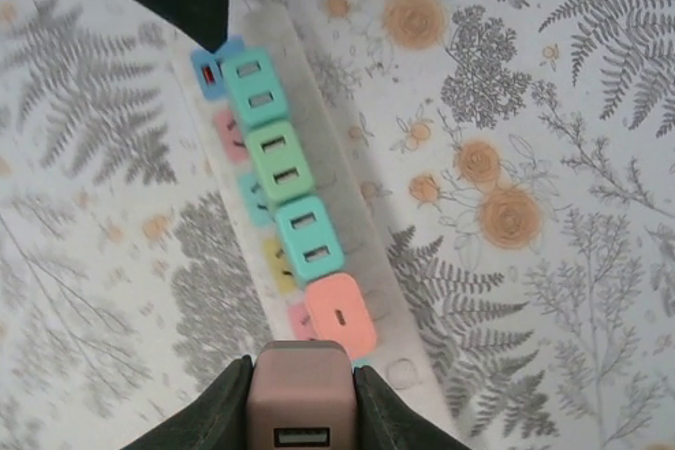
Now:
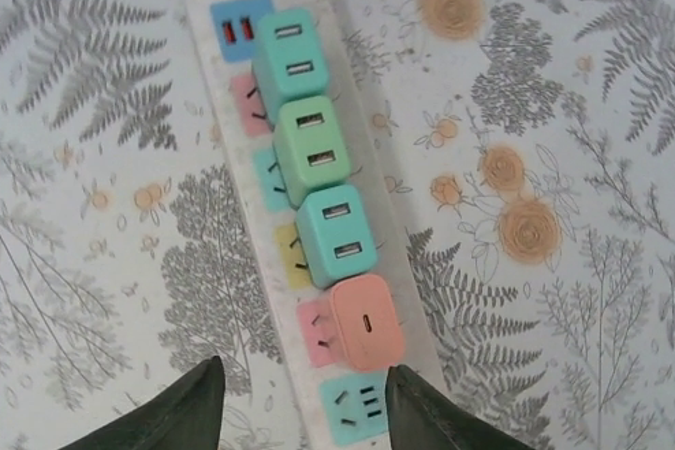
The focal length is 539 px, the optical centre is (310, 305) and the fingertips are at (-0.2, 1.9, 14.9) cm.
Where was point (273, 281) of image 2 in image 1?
[265, 288]
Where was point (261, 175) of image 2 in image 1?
[246, 196]
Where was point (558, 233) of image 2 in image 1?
[539, 216]
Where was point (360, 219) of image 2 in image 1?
[325, 225]
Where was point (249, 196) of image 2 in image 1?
[237, 215]
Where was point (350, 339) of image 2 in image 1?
[326, 334]
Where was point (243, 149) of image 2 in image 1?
[229, 175]
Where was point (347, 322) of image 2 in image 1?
[321, 318]
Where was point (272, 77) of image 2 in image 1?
[238, 110]
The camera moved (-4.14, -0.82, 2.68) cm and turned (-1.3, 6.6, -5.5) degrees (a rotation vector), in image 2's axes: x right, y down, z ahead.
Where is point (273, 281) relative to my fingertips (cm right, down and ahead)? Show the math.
Match in image 1: (265, 288)
Lens distortion: small
With the camera's turn undone = (265, 288) rotated by (1.3, -6.6, 5.5) degrees = (204, 268)
Parallax in x = 204 − 273 = -69 px
Pixels from centre = 204 − 310 = -106 px
Depth = (focal length × move right − pixels from centre × move ahead) / parallax = (539 × (-4.14) − (-106) × 2.68) / (-69) = (-2231.46 − (-284.08)) / (-69) = -1947.38 / (-69) = 28.2 cm
Right of the camera = (x − centre x) × depth / focal length = (273 − 310) × 28.2 / 539 = -1.9 cm
Down from the camera = (y − centre y) × depth / focal length = (281 − 305) × 28.2 / 539 = -1.3 cm
From the fingertips = (right, down, depth) − fingertips = (-1.9, -1.3, 28.2) − (-0.2, 1.9, 14.9) = (-1.7, -3.2, 13.3) cm
If I closed now, would that point be between the fingertips? no
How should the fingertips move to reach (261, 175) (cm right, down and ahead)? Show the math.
Match in image 1: (246, 196)
Lens distortion: small
With the camera's turn undone = (246, 196) rotated by (1.3, -6.6, 5.5) degrees = (193, 172)
Parallax in x = 193 − 261 = -68 px
Pixels from centre = 193 − 310 = -117 px
Depth = (focal length × move right − pixels from centre × move ahead) / parallax = (539 × (-4.14) − (-117) × 2.68) / (-68) = (-2231.46 − (-313.56)) / (-68) = -1917.9 / (-68) = 28.2 cm
Right of the camera = (x − centre x) × depth / focal length = (261 − 310) × 28.2 / 539 = -2.6 cm
Down from the camera = (y − centre y) × depth / focal length = (175 − 305) × 28.2 / 539 = -6.8 cm
From the fingertips = (right, down, depth) − fingertips = (-2.6, -6.8, 28.2) − (-0.2, 1.9, 14.9) = (-2.4, -8.7, 13.3) cm
If I closed now, would that point be between the fingertips? no
